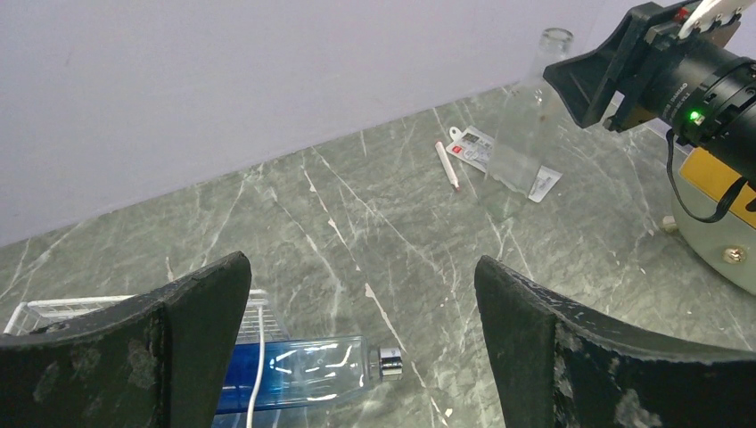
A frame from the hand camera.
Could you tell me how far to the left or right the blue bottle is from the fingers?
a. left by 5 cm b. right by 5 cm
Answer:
a
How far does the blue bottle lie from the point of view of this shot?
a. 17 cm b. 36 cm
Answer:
b
